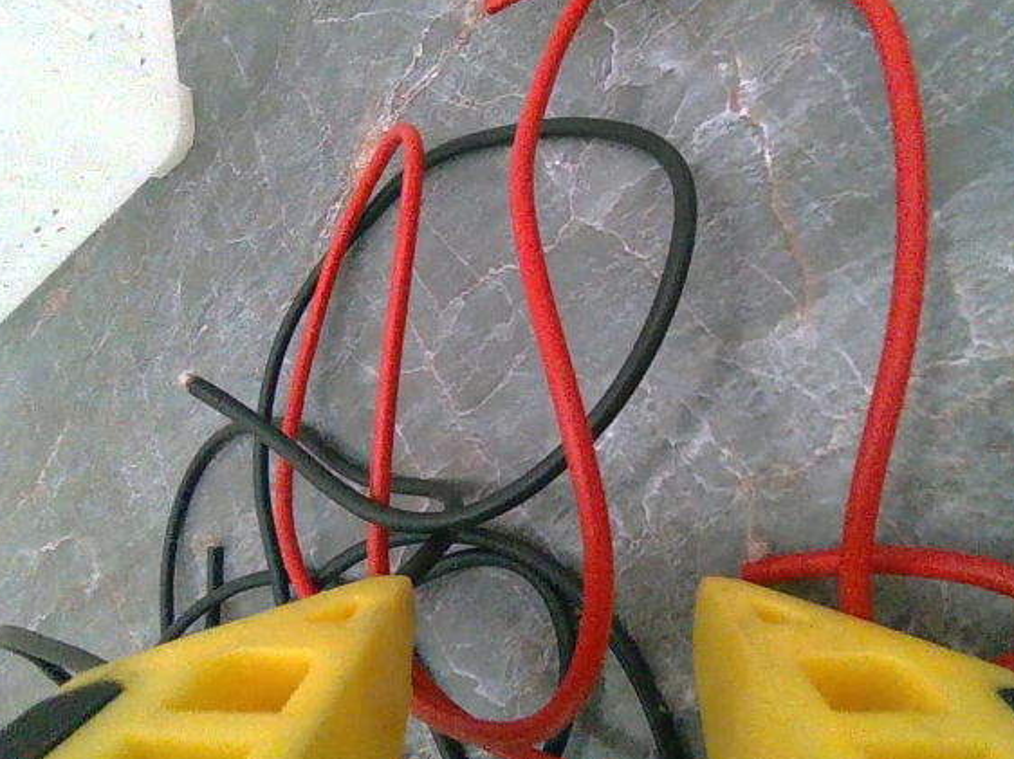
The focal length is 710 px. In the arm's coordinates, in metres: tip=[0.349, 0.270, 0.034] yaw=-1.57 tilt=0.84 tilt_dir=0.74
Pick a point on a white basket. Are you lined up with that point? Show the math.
White basket: pixel (82, 105)
Spot straight below the gripper: (629, 589)
Gap right in the picture: about -0.125 m
Gap up in the picture: about 0.101 m
Picture right, in the arm's axes = (cos(yaw), sin(yaw)) = (cos(-1.57), sin(-1.57)) = (0.001, -1.000)
Picture up, in the arm's axes = (-sin(yaw), cos(yaw)) = (1.000, 0.001)
Move = gap right * picture right + gap up * picture up = -0.125 * (0.001, -1.000) + 0.101 * (1.000, 0.001) = (0.101, 0.125) m
New position = tip + move = (0.349, 0.270) + (0.101, 0.125) = (0.450, 0.395) m
Distance to move = sqrt(0.101^2 + 0.125^2) = 0.161 m
Lined up (within 0.02 m)? 0.161 >= 0.02, so no
